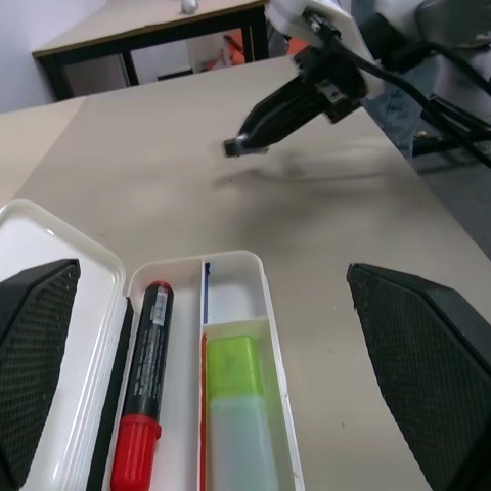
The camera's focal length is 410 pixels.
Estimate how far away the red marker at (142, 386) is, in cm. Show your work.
True size: about 1.7 cm
Edges: (128, 384), (162, 390)
Size in pixels = sqrt((162 - 128)^2 + (390 - 384)^2) = 35 px
Distance = focal length * true size / size in pixels = 410 * 1.7 / 35 = 19.9 cm
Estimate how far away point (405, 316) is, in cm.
7.7
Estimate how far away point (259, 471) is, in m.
0.170
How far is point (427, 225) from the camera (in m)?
0.270
